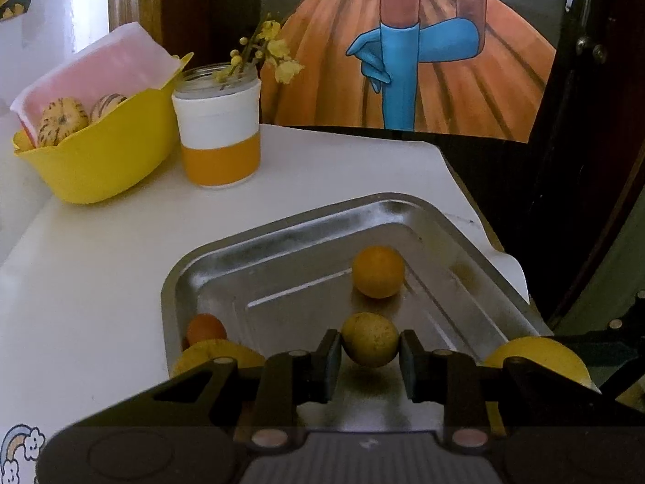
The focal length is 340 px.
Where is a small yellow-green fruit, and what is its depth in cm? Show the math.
Location: (370, 338)
Edge pixels: (364, 366), (372, 313)
Apparent span = √((372 - 364)² + (366 - 313)²) = 54 px
Actual span ≈ 2.6 cm
Depth = focal length · actual span / apparent span = 340 · 2.6 / 54 = 16.4 cm
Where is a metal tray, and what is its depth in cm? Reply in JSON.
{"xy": [293, 232], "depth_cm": 23.6}
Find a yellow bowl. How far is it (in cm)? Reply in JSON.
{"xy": [105, 158], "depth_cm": 21.9}
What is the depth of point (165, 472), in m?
0.042
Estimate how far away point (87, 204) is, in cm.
26.2
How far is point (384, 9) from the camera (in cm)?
48.3
